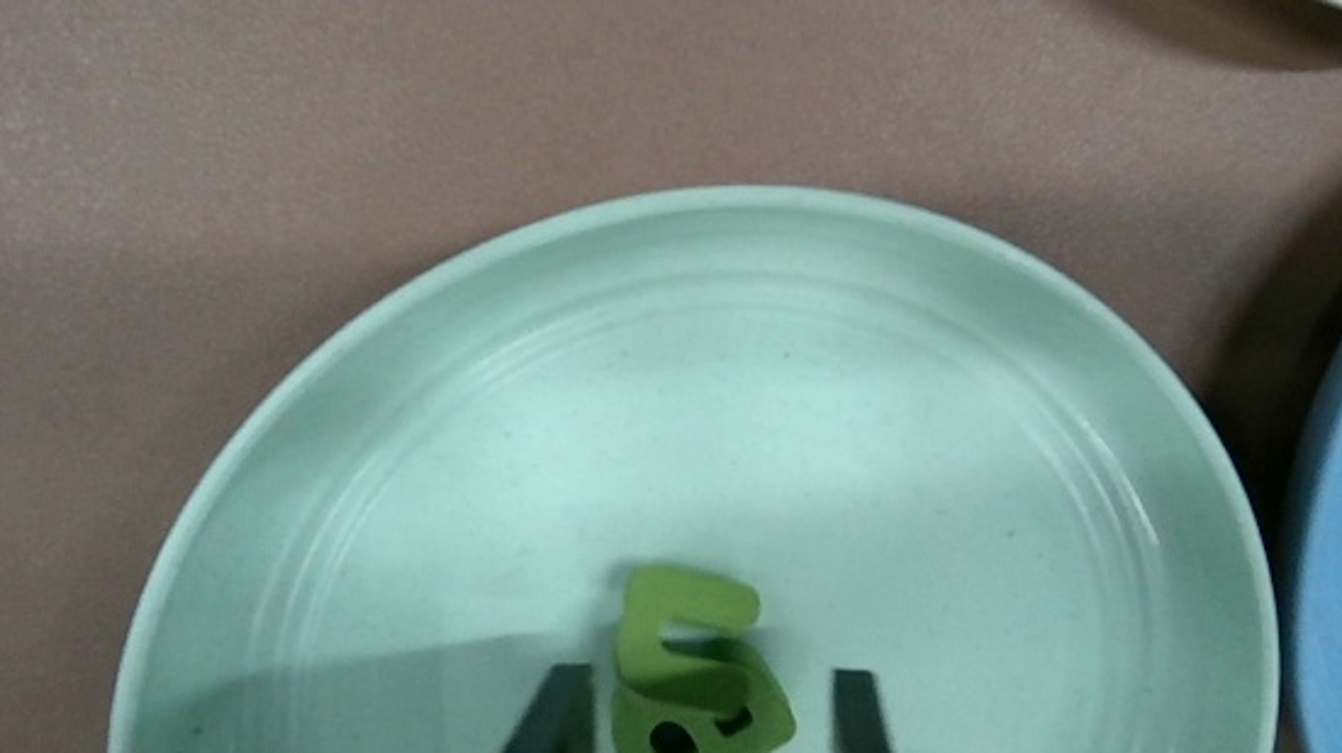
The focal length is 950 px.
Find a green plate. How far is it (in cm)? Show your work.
Pixel: (841, 403)
Edge pixels: (152, 576), (1265, 576)
Span in the image = 1265 − 152 = 1113 px
True span ≈ 18.0 cm
Depth = focal length × true span / span in the image = 950 × 18.0 / 1113 = 15.4 cm
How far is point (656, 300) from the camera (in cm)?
15.5
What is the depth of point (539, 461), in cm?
16.1
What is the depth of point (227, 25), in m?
0.146
